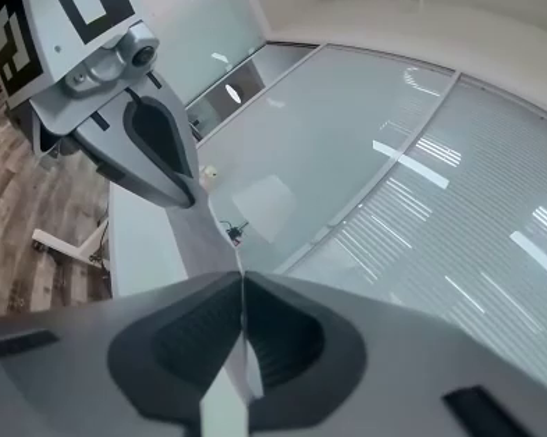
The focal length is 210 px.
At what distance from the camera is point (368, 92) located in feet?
3.03

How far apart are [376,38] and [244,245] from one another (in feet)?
4.99

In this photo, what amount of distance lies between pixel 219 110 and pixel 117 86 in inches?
79.22

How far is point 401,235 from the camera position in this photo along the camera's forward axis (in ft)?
2.20

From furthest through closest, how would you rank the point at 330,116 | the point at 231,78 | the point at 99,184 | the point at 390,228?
the point at 231,78 > the point at 99,184 > the point at 330,116 > the point at 390,228

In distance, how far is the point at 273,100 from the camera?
3.908ft

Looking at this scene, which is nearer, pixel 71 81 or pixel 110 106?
pixel 71 81

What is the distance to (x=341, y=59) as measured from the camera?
1097mm

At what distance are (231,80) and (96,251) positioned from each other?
1898mm

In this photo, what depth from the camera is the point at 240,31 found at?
154.1 cm

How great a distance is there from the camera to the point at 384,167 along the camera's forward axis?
0.77 m

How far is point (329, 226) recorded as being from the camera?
0.78 metres

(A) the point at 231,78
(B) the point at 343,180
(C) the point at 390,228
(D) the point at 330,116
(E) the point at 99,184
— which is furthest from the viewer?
(A) the point at 231,78

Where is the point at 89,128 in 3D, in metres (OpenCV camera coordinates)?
(-0.111, -0.050, 0.091)

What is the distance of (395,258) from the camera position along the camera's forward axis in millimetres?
662

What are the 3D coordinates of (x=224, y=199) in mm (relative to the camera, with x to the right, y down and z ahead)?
(-244, -90, 1038)

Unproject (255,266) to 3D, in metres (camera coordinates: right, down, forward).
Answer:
(-0.071, 0.195, 0.862)

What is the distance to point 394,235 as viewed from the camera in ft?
2.25

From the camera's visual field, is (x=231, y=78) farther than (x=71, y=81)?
Yes

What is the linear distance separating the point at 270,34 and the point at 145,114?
2.38 meters

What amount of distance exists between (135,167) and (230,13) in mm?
2297

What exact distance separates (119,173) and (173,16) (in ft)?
7.08

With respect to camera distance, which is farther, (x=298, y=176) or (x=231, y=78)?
(x=231, y=78)
